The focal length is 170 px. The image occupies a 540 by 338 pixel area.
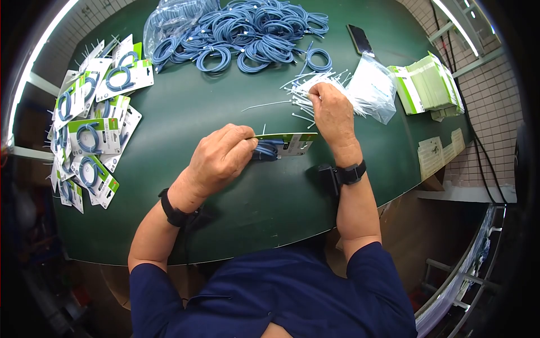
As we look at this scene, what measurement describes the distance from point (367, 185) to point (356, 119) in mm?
190

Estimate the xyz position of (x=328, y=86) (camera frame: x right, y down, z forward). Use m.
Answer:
(0.122, -0.154, 0.289)

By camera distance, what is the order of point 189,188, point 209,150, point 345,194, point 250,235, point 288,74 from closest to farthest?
1. point 209,150
2. point 189,188
3. point 345,194
4. point 250,235
5. point 288,74

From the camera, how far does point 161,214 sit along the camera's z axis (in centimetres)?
25.5

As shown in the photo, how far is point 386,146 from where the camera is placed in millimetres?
396

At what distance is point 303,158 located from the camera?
394 mm

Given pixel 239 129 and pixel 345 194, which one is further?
pixel 345 194

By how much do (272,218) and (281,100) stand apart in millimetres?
269

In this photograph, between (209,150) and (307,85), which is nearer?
(209,150)

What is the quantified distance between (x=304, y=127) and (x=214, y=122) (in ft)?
0.669

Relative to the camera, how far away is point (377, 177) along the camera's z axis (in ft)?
1.278

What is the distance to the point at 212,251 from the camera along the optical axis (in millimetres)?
346

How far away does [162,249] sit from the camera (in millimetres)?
277

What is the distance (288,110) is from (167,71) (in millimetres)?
352

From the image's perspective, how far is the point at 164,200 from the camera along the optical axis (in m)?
0.264

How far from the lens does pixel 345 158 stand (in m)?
0.292

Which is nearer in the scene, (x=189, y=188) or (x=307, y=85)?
(x=189, y=188)

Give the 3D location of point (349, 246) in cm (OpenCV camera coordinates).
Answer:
(19.0, 17.7, 32.1)

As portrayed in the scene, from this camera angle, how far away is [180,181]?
0.261 meters

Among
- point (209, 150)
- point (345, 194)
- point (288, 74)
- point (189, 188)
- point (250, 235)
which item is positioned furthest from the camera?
point (288, 74)

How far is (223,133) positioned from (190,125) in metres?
0.178

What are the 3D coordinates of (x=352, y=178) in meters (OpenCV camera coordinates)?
(0.169, 0.022, 0.301)

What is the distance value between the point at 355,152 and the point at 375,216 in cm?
14.9
